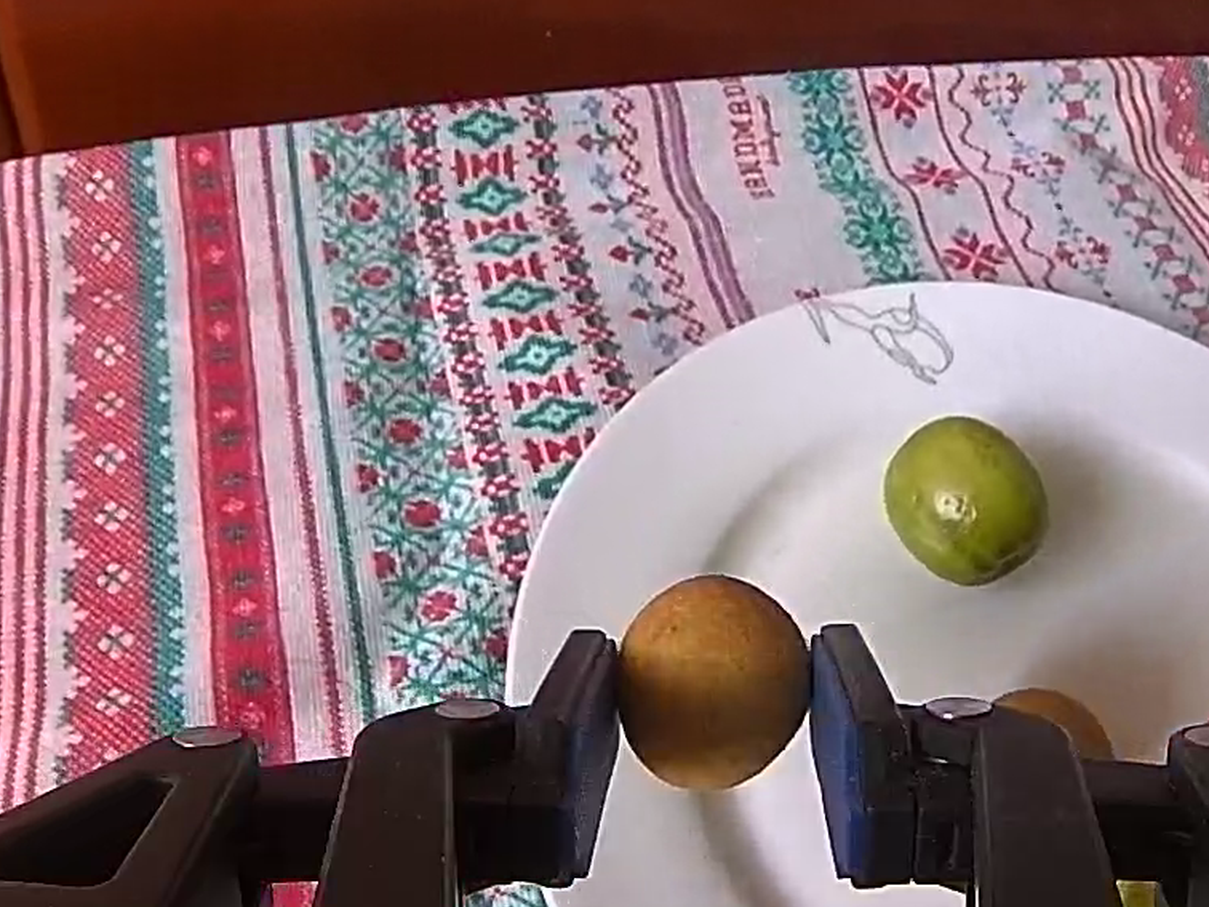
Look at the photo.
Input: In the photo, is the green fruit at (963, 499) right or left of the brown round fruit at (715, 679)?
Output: right
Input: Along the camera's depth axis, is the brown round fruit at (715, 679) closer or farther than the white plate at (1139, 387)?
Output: closer
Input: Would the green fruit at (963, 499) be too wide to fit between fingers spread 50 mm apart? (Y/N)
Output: N
